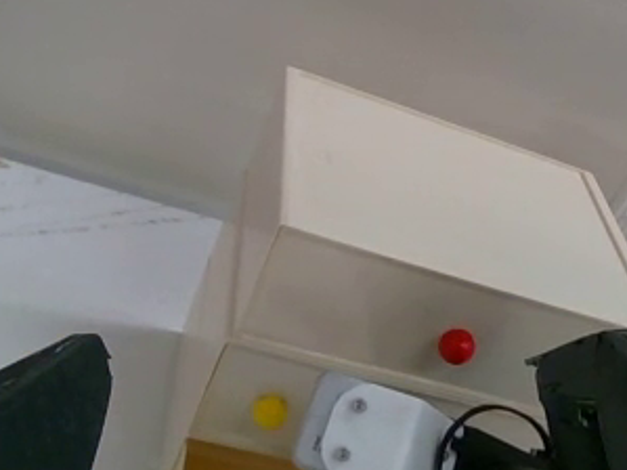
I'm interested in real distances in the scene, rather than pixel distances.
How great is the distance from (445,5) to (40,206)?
37.8cm

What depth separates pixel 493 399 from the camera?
45.6 centimetres

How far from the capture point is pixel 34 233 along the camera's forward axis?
67.6cm

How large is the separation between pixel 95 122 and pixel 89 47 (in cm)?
7.2

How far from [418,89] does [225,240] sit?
27.5cm

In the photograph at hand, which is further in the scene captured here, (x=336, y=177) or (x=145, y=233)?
(x=145, y=233)

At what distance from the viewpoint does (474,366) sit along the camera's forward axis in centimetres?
44.0

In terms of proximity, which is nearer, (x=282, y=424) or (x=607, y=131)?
(x=282, y=424)

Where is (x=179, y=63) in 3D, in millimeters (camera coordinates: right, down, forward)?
(-114, -146, 719)

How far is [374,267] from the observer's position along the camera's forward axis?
0.397 m

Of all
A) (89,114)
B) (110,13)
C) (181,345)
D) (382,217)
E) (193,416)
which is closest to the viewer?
(382,217)

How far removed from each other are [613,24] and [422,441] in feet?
1.664

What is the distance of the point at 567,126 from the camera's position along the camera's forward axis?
2.487 ft

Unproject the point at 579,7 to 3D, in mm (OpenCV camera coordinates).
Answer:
(228, -194, 690)

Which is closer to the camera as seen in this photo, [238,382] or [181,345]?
[238,382]

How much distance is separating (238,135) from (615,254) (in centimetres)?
38.8

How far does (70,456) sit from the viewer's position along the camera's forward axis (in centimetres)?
13.2

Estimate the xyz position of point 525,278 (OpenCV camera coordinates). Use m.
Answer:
(0.112, 0.023, 0.425)

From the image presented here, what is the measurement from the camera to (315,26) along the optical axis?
70.0 centimetres

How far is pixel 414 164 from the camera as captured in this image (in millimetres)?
478

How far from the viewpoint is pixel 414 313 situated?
0.416m

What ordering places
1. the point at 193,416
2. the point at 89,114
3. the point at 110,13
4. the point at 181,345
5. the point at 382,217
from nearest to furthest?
the point at 382,217
the point at 193,416
the point at 181,345
the point at 110,13
the point at 89,114

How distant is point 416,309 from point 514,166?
15.8 centimetres
